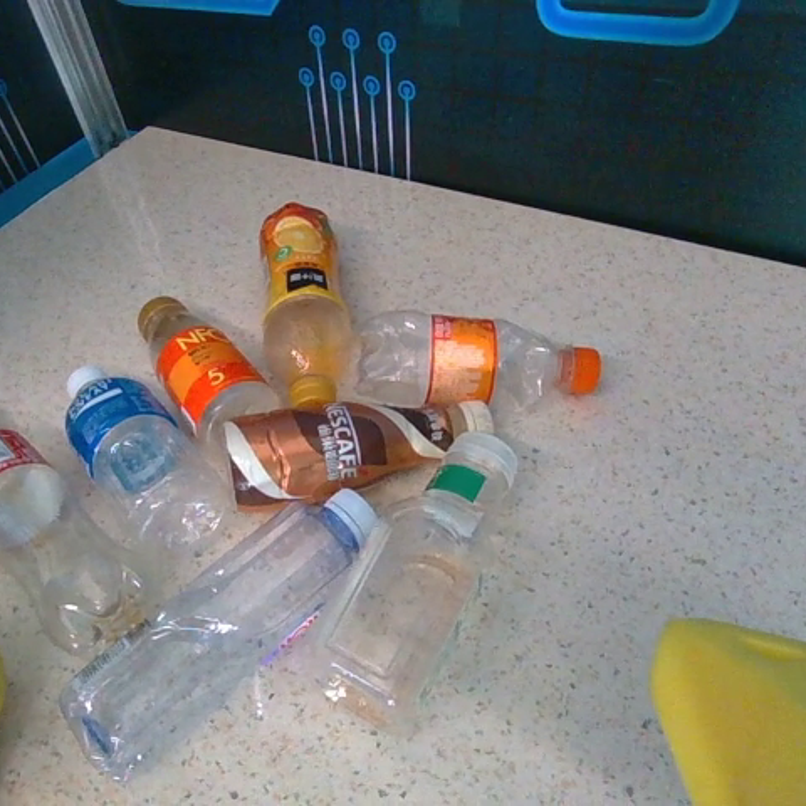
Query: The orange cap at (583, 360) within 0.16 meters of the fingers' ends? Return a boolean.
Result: False
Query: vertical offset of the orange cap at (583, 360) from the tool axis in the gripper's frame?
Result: Down 0.085 meters
